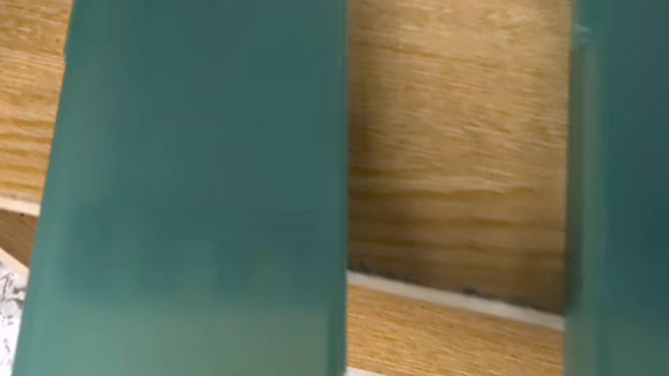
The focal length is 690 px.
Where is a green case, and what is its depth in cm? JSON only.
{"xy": [184, 298], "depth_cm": 14.4}
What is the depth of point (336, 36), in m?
0.164
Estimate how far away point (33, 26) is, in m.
0.205
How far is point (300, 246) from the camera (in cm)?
14.6
